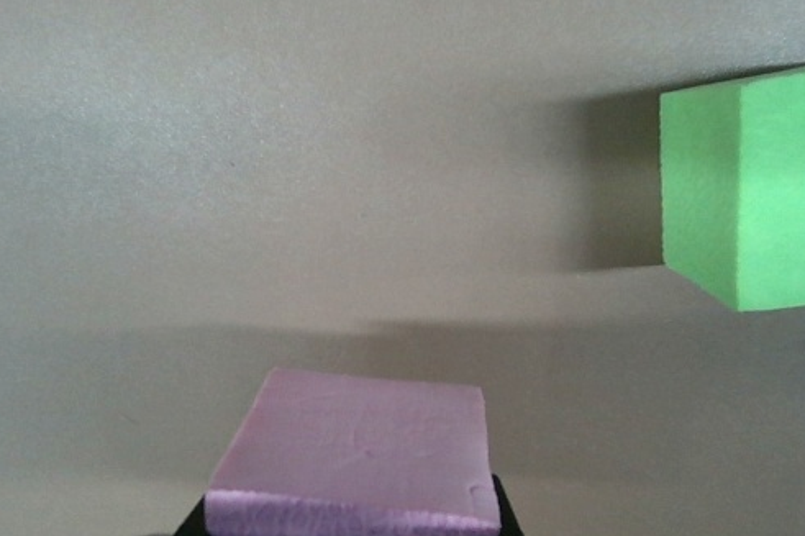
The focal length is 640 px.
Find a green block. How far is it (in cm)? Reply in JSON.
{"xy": [789, 168], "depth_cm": 15.6}
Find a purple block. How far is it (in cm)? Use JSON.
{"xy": [351, 504], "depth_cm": 12.4}
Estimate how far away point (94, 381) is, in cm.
24.9
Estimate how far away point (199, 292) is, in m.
0.237
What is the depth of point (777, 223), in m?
0.160
